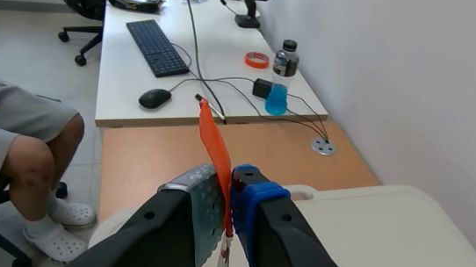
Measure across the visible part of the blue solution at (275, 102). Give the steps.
True size ≈ 9.2 cm
Edge pixels: (275, 114), (277, 84)
Size in pixels = √((277 - 275)² + (114 - 84)²) = 30 px
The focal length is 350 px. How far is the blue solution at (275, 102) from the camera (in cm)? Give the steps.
Distance = focal length · true size / size in pixels = 350 · 9.2 / 30 = 107.3 cm
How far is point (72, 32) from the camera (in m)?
2.575
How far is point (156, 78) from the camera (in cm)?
108.2
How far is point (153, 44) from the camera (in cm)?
121.1
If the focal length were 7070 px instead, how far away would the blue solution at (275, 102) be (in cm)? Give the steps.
Distance = focal length · true size / size in pixels = 7070 · 9.2 / 30 = 2168.1 cm
